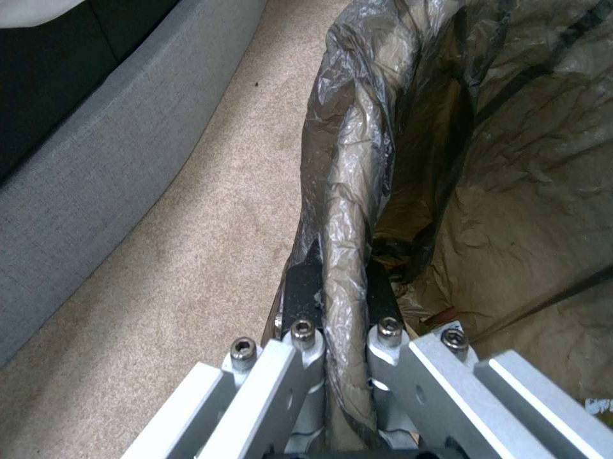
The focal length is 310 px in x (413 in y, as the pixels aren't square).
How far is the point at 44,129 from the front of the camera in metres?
0.451

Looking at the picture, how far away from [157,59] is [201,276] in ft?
1.008

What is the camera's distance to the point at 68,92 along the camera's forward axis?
46.6 centimetres

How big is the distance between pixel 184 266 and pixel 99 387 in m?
0.193

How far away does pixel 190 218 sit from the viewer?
630 millimetres

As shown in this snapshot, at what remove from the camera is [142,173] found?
1.957ft

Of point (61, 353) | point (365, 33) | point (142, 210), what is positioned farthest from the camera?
point (142, 210)

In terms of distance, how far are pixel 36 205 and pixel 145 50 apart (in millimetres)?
262

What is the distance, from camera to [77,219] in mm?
528

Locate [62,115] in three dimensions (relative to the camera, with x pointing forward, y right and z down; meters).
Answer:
(0.469, -0.367, -0.131)

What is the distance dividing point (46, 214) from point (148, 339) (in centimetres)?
21.5

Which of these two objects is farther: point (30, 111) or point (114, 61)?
point (114, 61)

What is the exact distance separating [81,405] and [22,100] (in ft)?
1.140

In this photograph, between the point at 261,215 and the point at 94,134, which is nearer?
the point at 94,134

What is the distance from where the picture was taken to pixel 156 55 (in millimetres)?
564

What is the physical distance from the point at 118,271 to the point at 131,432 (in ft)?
0.755

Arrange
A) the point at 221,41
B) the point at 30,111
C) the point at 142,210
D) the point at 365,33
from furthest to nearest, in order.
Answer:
the point at 221,41 → the point at 142,210 → the point at 30,111 → the point at 365,33

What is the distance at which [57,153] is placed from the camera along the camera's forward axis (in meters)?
0.465

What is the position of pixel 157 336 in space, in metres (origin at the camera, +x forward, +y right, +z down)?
(0.529, -0.252, 0.135)

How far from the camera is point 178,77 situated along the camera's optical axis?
0.622 m

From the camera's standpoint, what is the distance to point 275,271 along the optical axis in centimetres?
56.3

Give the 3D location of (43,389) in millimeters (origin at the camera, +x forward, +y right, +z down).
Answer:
(505, -428, 194)

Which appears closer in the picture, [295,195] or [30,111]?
[30,111]
